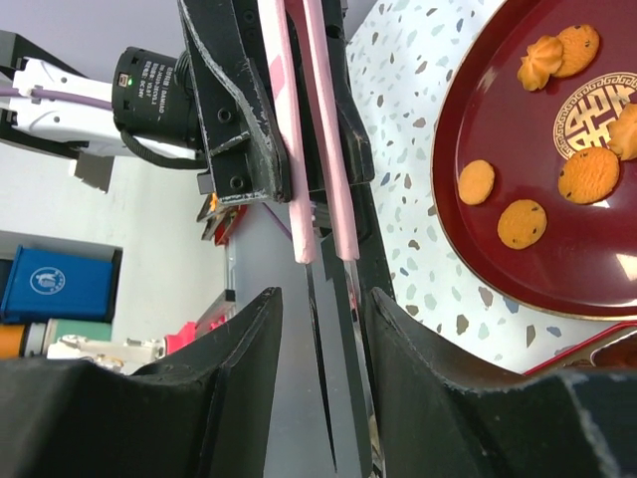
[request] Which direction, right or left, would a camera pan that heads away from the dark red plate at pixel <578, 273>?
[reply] left
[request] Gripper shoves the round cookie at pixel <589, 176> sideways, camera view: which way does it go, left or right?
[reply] right
